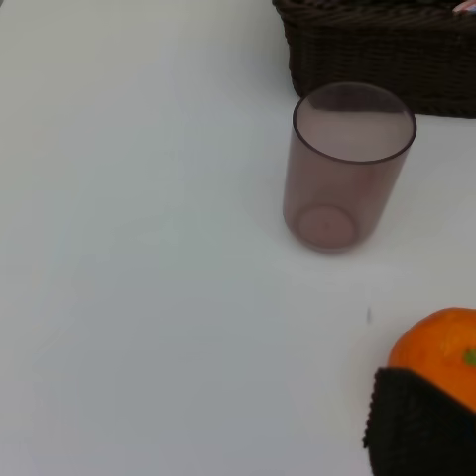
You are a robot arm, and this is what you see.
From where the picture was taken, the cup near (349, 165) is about 33.8 centimeters away.
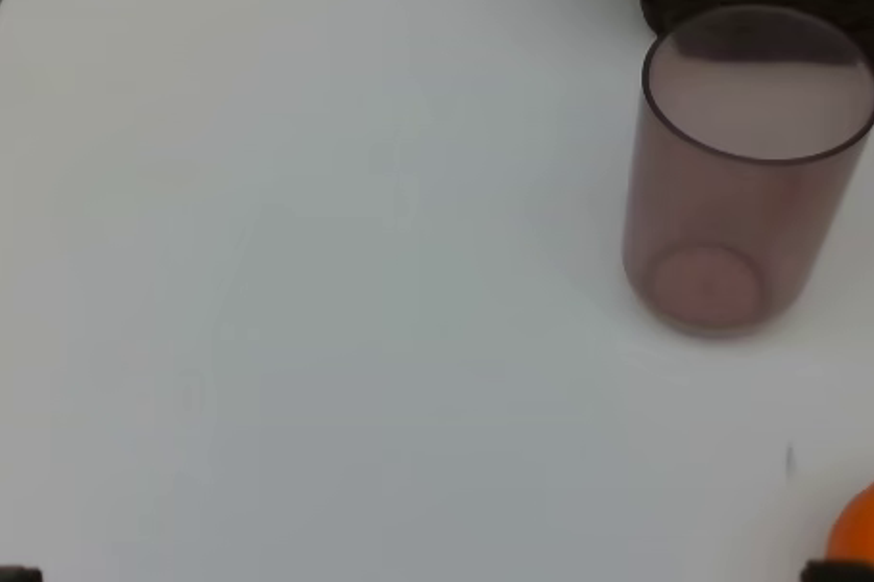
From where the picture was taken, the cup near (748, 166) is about 30.9 centimeters away.
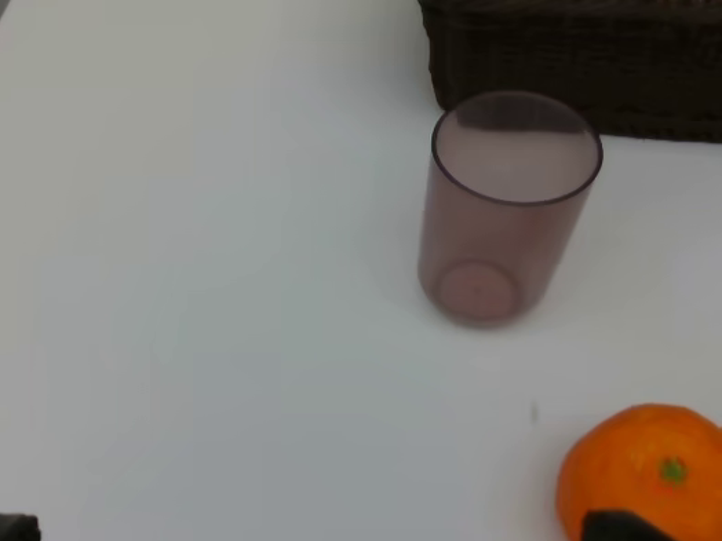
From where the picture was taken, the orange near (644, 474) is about 31.7 centimeters away.
